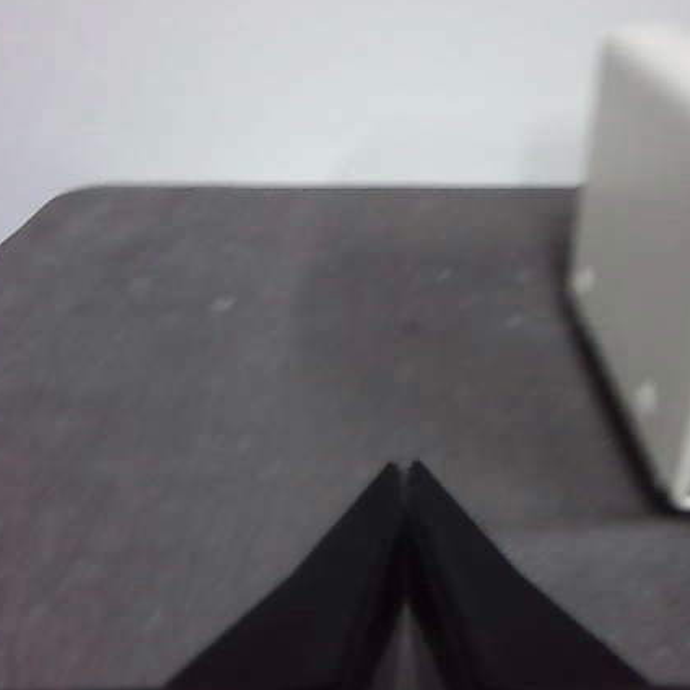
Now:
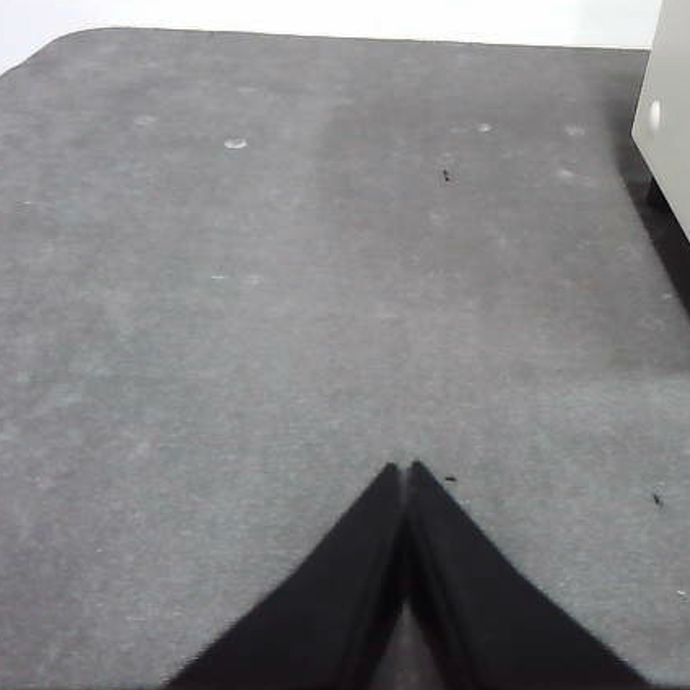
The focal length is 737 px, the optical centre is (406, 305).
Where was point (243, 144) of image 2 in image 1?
[230, 303]
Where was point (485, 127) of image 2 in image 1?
[445, 275]
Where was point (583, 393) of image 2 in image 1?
[536, 542]
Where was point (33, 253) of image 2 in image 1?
[47, 427]
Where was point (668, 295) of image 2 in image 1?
[607, 440]
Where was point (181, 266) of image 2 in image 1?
[181, 433]
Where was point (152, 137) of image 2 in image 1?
[147, 300]
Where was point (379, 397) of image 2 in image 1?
hidden
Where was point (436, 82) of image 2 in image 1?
[401, 230]
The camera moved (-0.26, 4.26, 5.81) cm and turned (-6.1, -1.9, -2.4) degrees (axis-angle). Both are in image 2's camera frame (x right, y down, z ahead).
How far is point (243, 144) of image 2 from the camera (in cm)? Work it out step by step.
Same point in image 1: (230, 303)
Lens distortion: small
Without the rotation = (230, 303) rotated by (6.1, 1.9, 2.4) degrees = (256, 218)
Disparity in y = 218 - 144 = 74 px
Pixels from centre = 218 - 305 = -87 px
Depth = (focal length × move down - pixels from centre × move ahead) / disparity = (737 × 4.26 - (-87) × 5.81) / 74 = (3139.62 - (-505.47)) / 74 = 3645.09 / 74 = 49.3 cm
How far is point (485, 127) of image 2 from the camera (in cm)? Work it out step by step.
Same point in image 1: (445, 275)
Lens distortion: small
Without the rotation = (445, 275) rotated by (6.1, 1.9, 2.4) degrees = (473, 198)
Disparity in y = 198 - 127 = 71 px
Pixels from centre = 198 - 305 = -107 px
Depth = (focal length × move down - pixels from centre × move ahead) / disparity = (737 × 4.26 - (-107) × 5.81) / 71 = (3139.62 - (-621.67)) / 71 = 3761.29 / 71 = 53.0 cm
